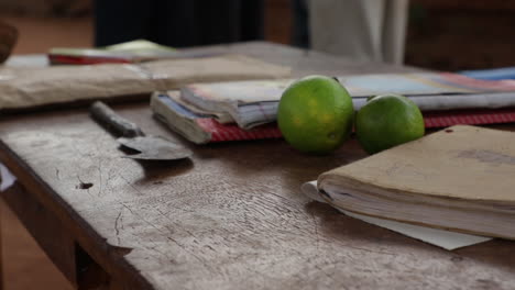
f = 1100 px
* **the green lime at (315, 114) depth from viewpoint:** 98.8 cm.
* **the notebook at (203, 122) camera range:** 107.6 cm.
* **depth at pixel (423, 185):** 85.2 cm.
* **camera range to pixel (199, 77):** 131.7 cm.
